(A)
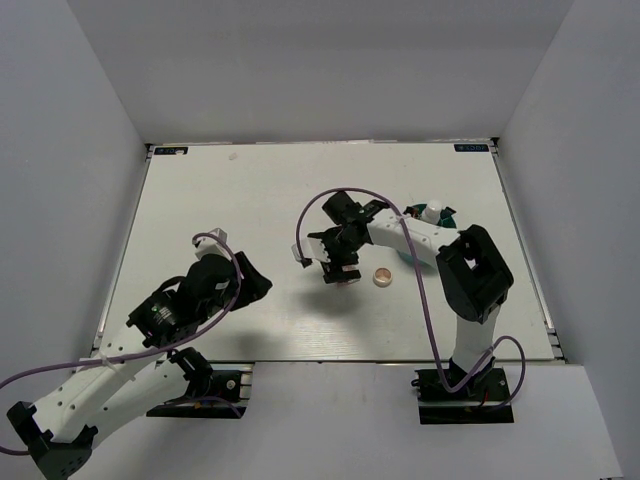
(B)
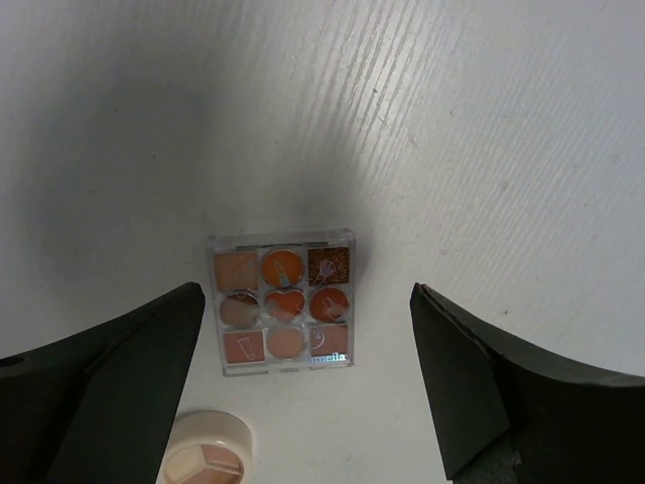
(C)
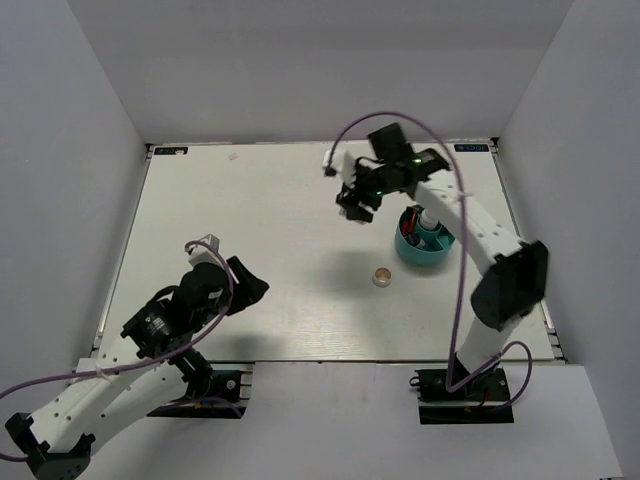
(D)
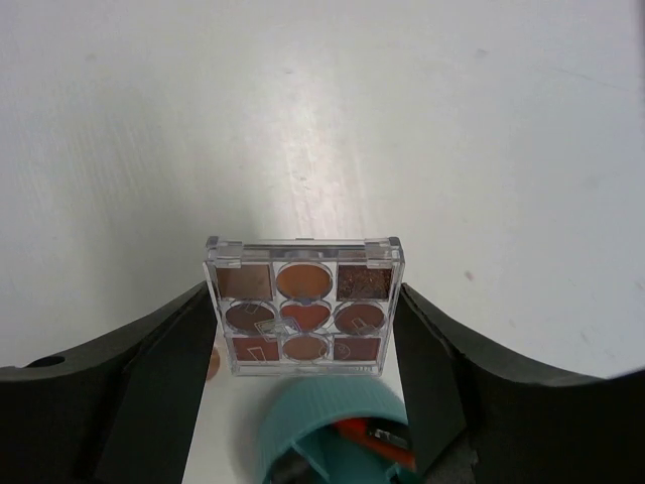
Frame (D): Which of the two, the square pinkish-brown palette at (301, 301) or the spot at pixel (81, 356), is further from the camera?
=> The square pinkish-brown palette at (301, 301)
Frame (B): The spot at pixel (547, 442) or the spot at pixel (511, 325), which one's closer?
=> The spot at pixel (547, 442)
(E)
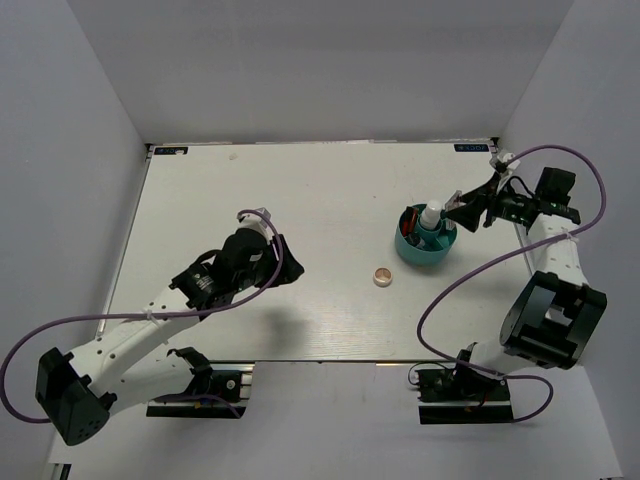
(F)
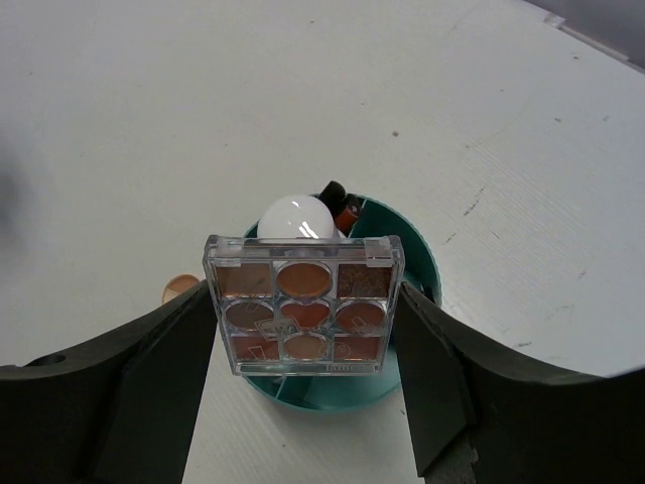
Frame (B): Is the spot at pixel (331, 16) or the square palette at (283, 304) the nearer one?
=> The spot at pixel (331, 16)
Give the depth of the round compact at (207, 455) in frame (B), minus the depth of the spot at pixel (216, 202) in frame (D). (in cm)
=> -12.6 cm
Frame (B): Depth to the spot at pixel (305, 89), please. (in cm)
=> 15.5 cm
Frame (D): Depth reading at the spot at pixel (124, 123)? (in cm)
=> 31.0 cm
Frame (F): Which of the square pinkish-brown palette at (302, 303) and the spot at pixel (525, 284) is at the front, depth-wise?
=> The square pinkish-brown palette at (302, 303)
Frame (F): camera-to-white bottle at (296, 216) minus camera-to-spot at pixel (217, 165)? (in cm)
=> -25.7 cm
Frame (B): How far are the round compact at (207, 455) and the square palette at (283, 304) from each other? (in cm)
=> 9.4 cm
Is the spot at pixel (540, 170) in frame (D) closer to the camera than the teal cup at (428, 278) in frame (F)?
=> No
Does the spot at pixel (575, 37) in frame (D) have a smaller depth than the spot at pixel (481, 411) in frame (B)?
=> No
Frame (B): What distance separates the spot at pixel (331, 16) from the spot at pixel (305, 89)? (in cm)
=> 2.7 cm
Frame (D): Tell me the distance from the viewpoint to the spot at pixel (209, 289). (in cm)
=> 13.4 cm
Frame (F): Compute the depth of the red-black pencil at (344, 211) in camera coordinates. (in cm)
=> 26.6 cm
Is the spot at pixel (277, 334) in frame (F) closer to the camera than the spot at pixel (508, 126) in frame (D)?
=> Yes
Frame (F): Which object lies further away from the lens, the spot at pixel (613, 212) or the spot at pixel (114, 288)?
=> The spot at pixel (114, 288)
